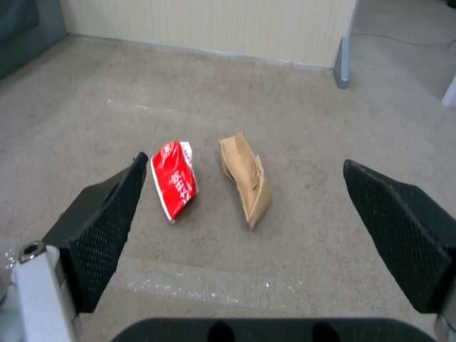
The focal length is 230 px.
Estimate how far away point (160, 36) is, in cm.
103.1
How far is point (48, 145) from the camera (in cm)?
60.3
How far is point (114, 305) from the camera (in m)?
0.375
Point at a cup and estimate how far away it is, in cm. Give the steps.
Pixel: (174, 179)
Edge pixels: (168, 142), (179, 213)
Size in the image = √((179 − 168)² + (213 − 142)²) = 72 px
Actual size ≈ 15.3 cm
Depth = focal length × actual size ÷ size in the image = 230 × 15.3 ÷ 72 = 48.9 cm
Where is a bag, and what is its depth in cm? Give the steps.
Pixel: (244, 178)
Edge pixels: (230, 136), (263, 213)
Size in the image = √((263 − 230)² + (213 − 136)²) = 84 px
Actual size ≈ 18.6 cm
Depth = focal length × actual size ÷ size in the image = 230 × 18.6 ÷ 84 = 50.9 cm
